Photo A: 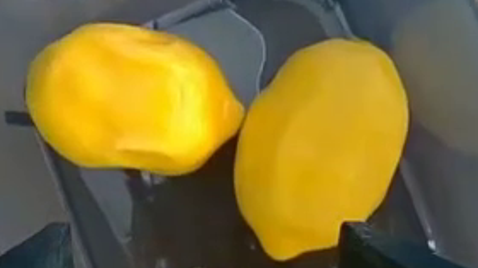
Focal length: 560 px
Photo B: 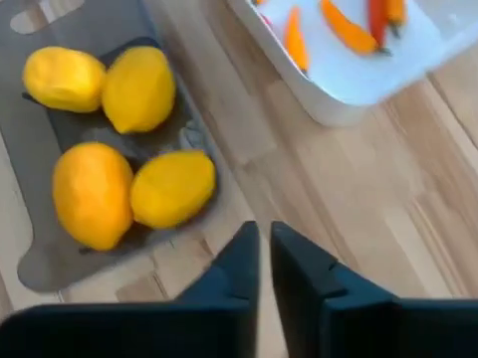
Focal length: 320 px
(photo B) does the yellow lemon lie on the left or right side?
Left.
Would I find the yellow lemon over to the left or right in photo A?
Left.
